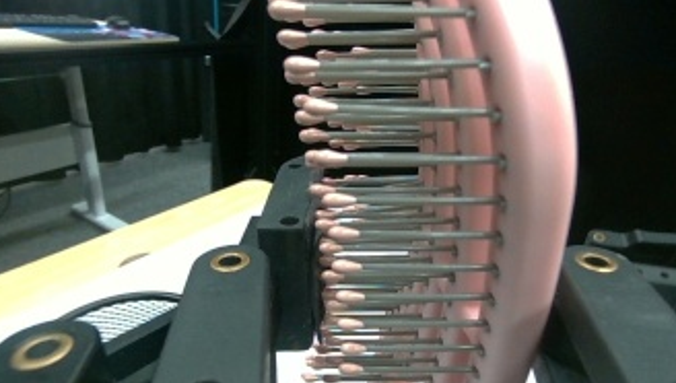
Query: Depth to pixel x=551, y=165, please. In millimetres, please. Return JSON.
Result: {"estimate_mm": 63}
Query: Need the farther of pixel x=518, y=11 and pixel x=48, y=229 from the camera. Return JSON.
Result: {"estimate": "pixel x=48, y=229"}
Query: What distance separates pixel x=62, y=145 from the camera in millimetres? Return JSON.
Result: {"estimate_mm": 1679}
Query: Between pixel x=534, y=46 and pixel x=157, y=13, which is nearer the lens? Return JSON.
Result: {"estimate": "pixel x=534, y=46"}
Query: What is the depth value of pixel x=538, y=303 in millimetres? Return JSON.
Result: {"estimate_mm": 71}
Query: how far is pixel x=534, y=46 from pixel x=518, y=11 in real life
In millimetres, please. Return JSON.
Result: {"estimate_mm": 6}
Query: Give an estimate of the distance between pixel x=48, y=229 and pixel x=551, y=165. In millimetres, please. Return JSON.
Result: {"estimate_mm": 2012}
